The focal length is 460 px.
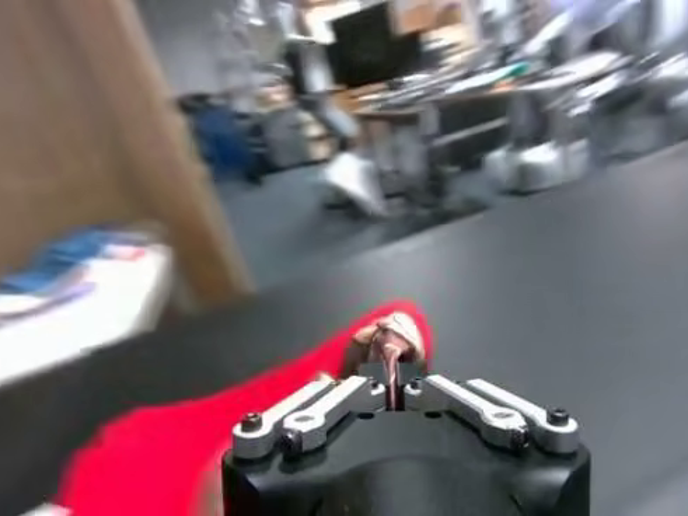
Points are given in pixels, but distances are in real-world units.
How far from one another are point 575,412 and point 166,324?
1.565 feet

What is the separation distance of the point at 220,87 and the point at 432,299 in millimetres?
7402

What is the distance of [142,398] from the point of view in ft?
1.460

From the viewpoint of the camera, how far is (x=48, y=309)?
784 mm

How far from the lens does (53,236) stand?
49.56 inches

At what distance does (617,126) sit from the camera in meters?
3.262

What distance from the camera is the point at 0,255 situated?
1.220 metres

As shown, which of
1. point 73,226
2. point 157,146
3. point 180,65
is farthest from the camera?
point 180,65

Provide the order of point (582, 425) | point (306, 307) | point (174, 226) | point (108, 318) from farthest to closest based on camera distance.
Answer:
1. point (174, 226)
2. point (108, 318)
3. point (306, 307)
4. point (582, 425)

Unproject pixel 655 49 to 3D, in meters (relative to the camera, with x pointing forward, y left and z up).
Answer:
(1.666, -1.182, 0.790)

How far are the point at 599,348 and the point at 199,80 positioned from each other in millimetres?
7665

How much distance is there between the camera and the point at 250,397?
371 mm

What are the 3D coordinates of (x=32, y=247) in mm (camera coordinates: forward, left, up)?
(1244, 810, 27)

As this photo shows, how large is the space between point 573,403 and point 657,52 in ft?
6.332

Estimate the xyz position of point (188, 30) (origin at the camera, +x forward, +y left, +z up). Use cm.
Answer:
(683.6, 225.9, 331.7)

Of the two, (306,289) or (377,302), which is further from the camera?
(306,289)

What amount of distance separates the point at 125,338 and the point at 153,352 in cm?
7.9

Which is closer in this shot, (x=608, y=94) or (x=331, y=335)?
(x=331, y=335)

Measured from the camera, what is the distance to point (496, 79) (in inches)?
69.40

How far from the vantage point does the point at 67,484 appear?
36.3 cm

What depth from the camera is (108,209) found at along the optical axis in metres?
1.290

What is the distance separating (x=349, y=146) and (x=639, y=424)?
12.544 feet

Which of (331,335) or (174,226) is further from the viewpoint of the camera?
(174,226)
